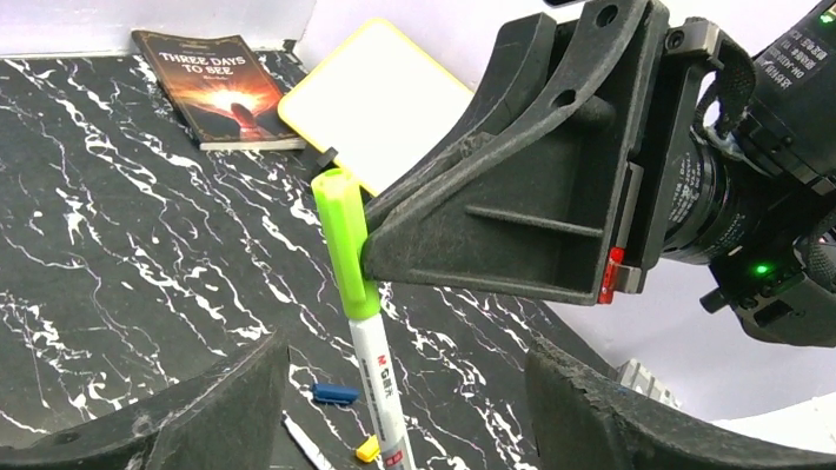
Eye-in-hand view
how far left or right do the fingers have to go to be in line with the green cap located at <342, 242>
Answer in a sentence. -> I'd say 16 millimetres to the left.
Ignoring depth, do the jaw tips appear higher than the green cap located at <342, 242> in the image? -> No.
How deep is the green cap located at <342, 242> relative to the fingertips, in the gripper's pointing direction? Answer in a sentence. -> I'd say 15 millimetres.
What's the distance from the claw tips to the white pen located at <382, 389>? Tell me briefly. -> About 16 millimetres.
